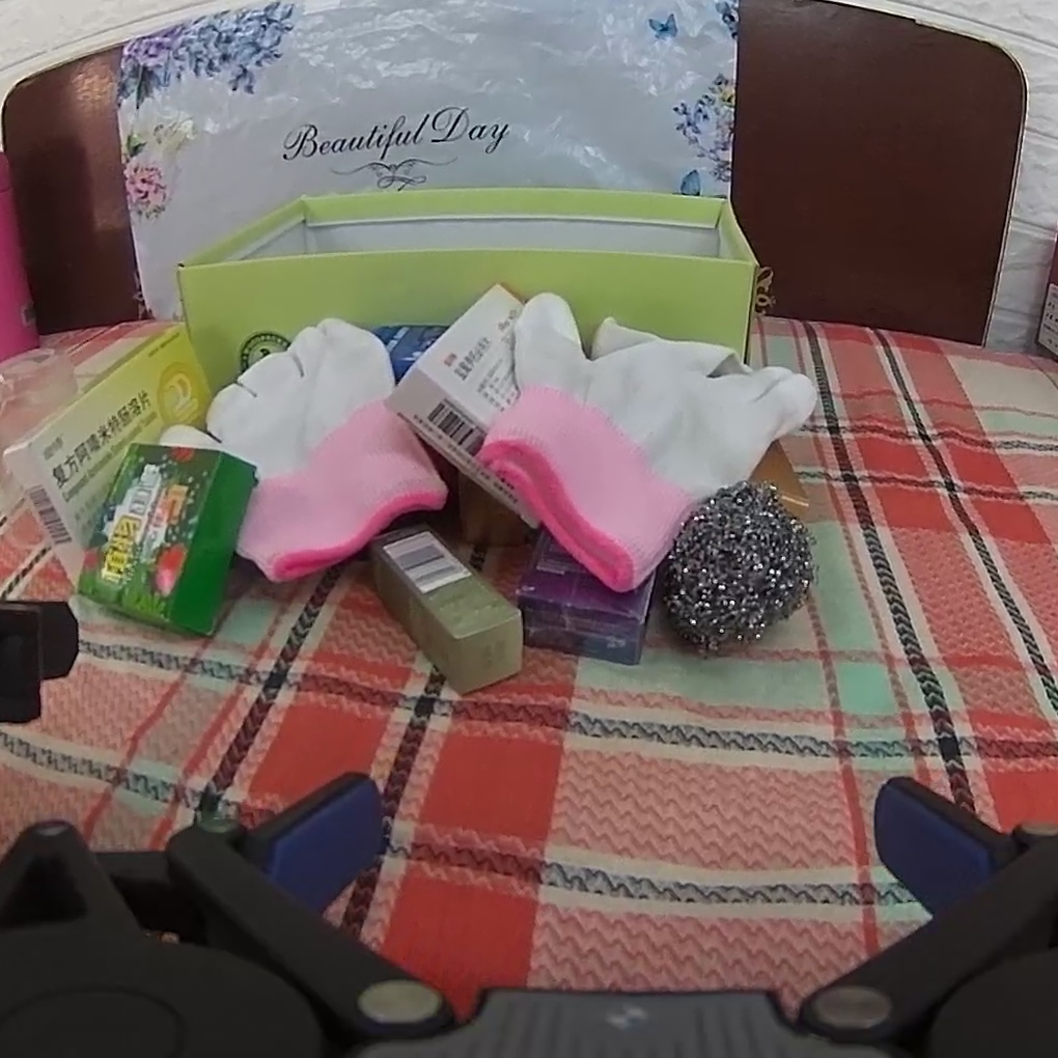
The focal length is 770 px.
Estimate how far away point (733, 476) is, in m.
0.274
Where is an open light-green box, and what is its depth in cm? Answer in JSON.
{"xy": [468, 285], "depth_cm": 31.8}
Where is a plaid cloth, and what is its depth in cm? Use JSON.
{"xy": [1038, 648], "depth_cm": 25.6}
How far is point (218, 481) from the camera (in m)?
0.231
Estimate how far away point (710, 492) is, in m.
0.269
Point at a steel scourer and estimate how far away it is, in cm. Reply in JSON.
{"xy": [738, 576], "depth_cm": 22.9}
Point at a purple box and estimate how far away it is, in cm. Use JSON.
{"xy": [587, 612], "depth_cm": 23.0}
